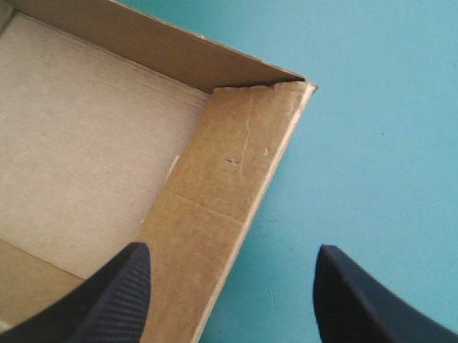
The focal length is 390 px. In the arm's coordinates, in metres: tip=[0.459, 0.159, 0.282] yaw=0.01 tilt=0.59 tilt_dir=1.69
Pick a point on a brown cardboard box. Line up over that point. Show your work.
Brown cardboard box: at (129, 128)
Spot straight below the gripper: (244, 264)
Offset right in the image ≈ -0.097 m
Offset up in the image ≈ 0.108 m
Image right, in the arm's axes = (cos(yaw), sin(yaw)) = (cos(0.01), sin(0.01)) = (1.000, 0.010)
Image up, in the arm's axes = (-sin(yaw), cos(yaw)) = (-0.010, 1.000)
Move = offset right * image right + offset up * image up = -0.097 * (1.000, 0.010) + 0.108 * (-0.010, 1.000) = (-0.098, 0.107) m
Goal = tip + move = (0.459, 0.159) + (-0.098, 0.107) = (0.361, 0.266) m
Distance to move = sqrt((-0.098)^2 + 0.107^2) = 0.145 m
Lined up to begin with (within 0.02 m)? 0.145 >= 0.02, so no
